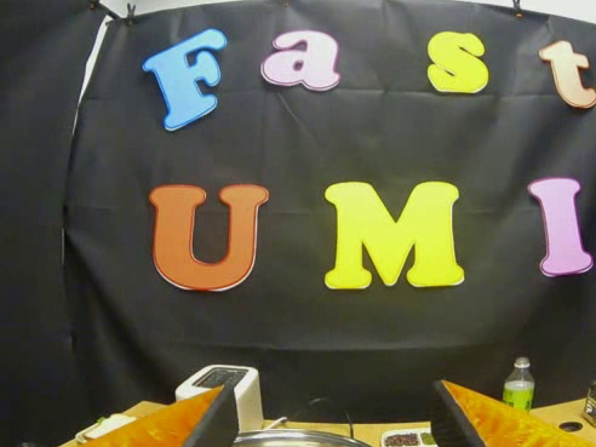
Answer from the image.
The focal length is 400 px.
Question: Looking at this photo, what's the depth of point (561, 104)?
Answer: Maybe 907 millimetres.

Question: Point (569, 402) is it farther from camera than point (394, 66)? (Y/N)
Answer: N

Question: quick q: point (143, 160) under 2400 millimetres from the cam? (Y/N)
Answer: Y

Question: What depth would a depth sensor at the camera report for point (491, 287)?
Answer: Roughly 861 millimetres from the viewpoint.

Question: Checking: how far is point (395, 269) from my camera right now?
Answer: About 924 millimetres.

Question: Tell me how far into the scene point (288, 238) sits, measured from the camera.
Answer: Close to 972 millimetres.

